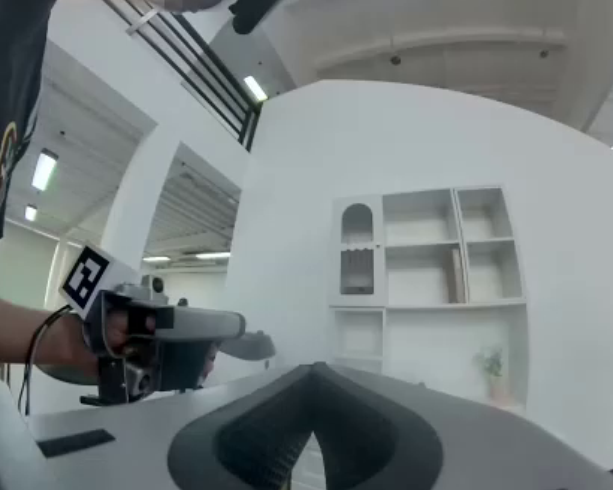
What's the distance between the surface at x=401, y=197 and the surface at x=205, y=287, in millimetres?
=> roughly 4406mm
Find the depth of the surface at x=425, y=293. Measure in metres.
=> roughly 1.223m
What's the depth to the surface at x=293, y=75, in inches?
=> roughly 160.1in
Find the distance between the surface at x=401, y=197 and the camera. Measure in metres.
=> roughly 1.281m
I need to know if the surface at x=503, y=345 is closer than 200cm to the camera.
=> yep
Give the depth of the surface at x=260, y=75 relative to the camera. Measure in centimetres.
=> roughly 432.5cm
